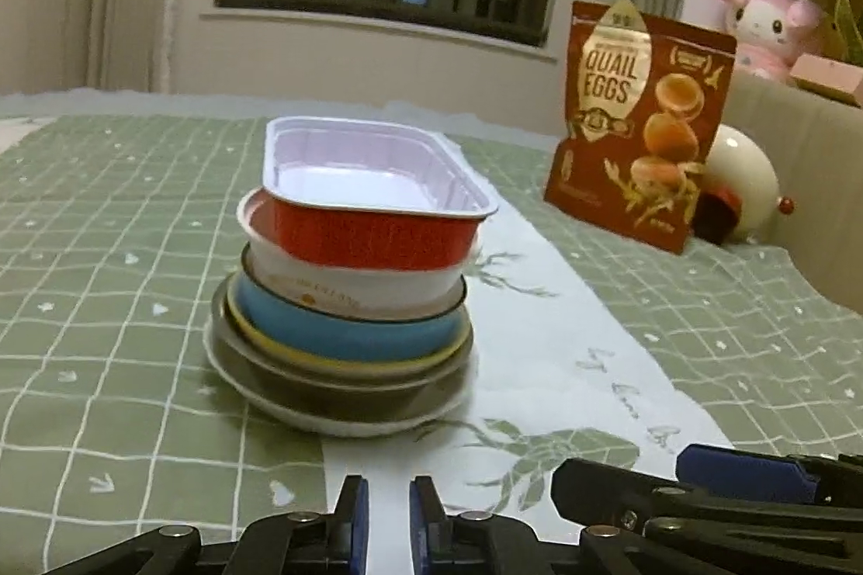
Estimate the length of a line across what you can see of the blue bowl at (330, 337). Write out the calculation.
True size ≈ 13.2 cm
Edges: (236, 305), (457, 340)
Apparent size = √((457 − 236)² + (340 − 305)²) = 224 px
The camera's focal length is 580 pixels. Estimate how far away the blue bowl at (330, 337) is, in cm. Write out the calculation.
Distance = focal length × true size ÷ apparent size = 580 × 13.2 ÷ 224 = 34.2 cm
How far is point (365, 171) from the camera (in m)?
0.39
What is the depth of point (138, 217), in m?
0.60
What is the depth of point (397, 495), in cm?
31.6
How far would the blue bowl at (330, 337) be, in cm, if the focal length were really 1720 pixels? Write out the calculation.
Distance = focal length × true size ÷ apparent size = 1720 × 13.2 ÷ 224 = 101.4 cm
